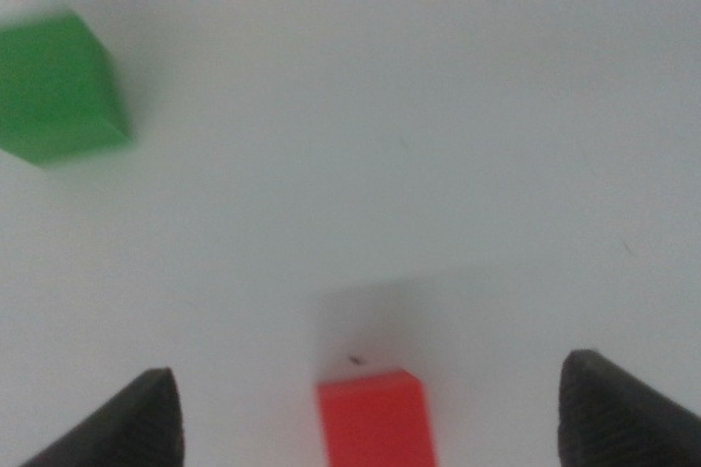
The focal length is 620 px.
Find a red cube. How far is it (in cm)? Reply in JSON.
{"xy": [380, 433], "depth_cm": 26.1}
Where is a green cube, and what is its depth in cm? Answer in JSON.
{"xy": [47, 88], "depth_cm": 27.9}
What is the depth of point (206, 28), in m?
0.34
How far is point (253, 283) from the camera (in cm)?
32.7
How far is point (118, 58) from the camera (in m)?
0.33
